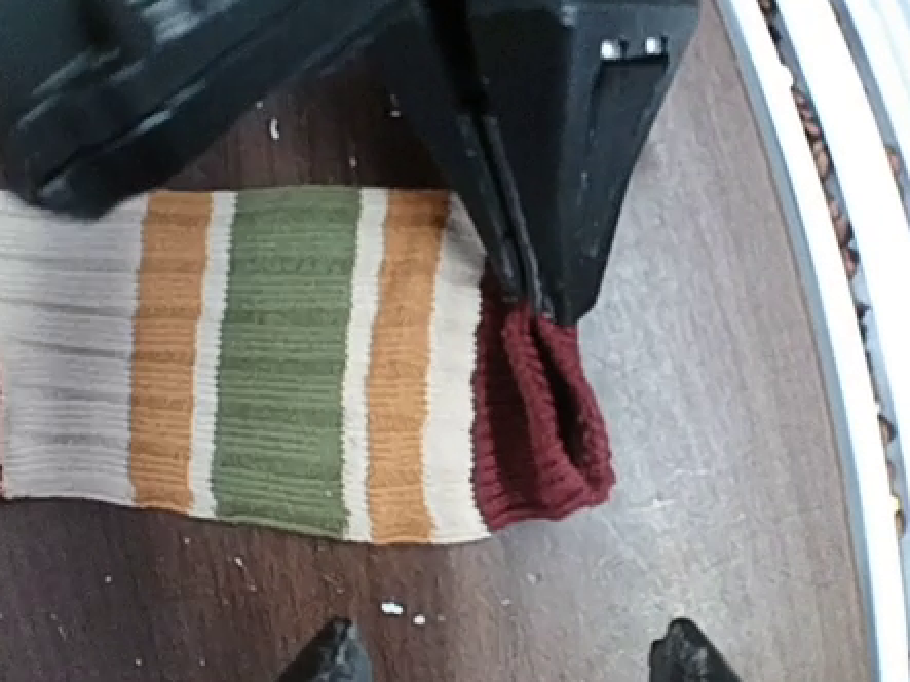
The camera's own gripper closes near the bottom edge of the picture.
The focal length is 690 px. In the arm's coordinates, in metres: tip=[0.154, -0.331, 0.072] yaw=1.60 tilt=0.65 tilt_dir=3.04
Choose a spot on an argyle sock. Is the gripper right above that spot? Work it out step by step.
Argyle sock: at (286, 358)
Spot straight below the gripper: (483, 576)
Offset right in the image ~ -0.049 m
Offset up in the image ~ 0.051 m
Image right, in the arm's axes = (cos(yaw), sin(yaw)) = (cos(1.60), sin(1.60)) = (-0.029, 1.000)
Image up, in the arm's axes = (-sin(yaw), cos(yaw)) = (-1.000, -0.029)
Move = offset right * image right + offset up * image up = -0.049 * (-0.029, 1.000) + 0.051 * (-1.000, -0.029) = (-0.050, -0.050) m
Target = tip + move = (0.154, -0.331) + (-0.050, -0.050) = (0.104, -0.381) m
Length of the move = sqrt((-0.050)**2 + (-0.050)**2) = 0.071 m
Lined up (within 0.02 m)? 0.071 >= 0.02, so no
